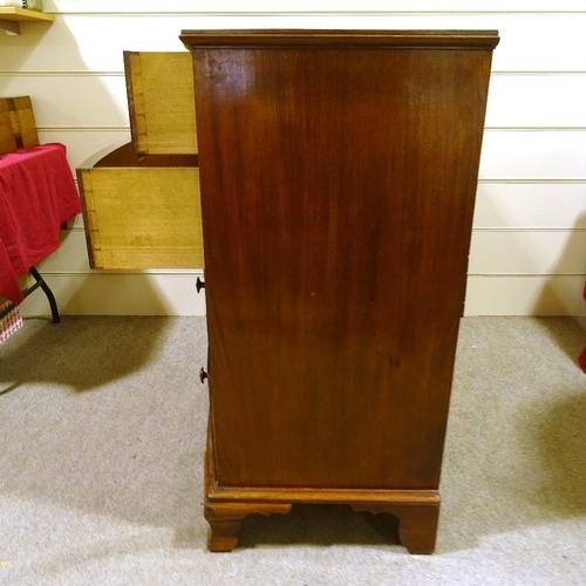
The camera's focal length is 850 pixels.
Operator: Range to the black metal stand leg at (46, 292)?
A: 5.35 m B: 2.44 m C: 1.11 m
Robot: B
